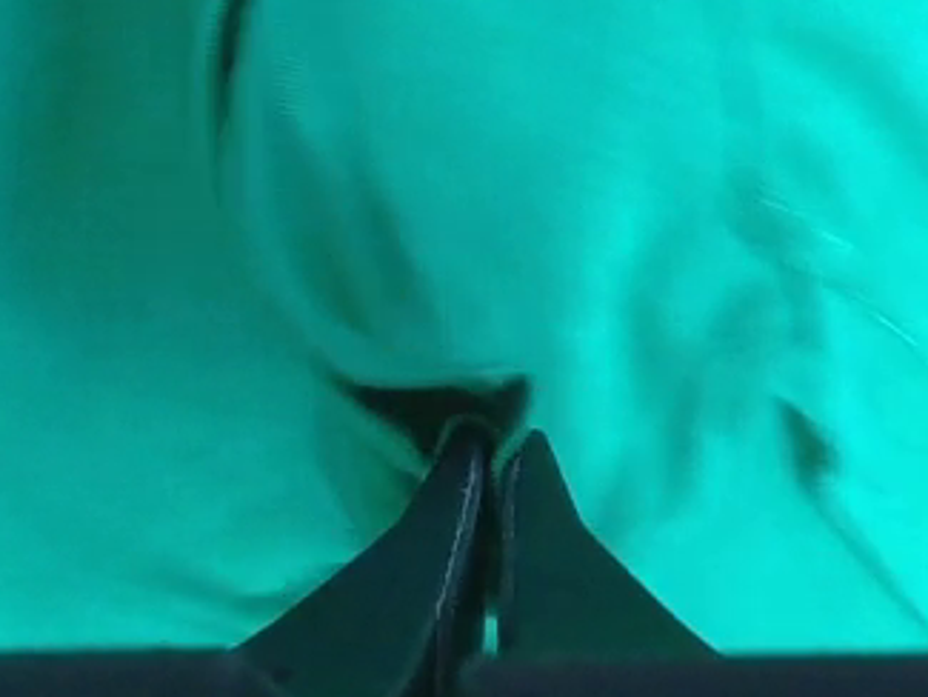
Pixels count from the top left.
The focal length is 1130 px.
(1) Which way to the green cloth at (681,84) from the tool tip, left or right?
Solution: Right.
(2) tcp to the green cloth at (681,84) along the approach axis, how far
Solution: 5.1cm.
